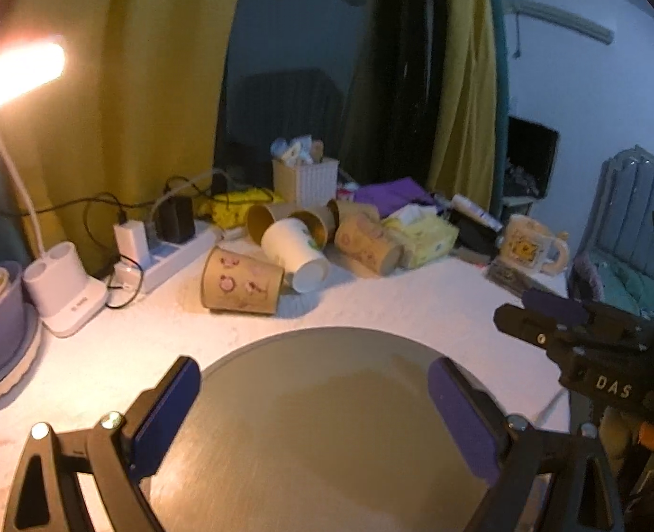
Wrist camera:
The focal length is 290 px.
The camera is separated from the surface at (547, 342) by 12.5 cm.
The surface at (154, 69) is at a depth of 26.8 cm.
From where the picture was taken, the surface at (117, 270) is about 33.0 cm away.
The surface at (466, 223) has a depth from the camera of 53.7 cm.
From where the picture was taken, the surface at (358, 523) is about 13.5 cm away.
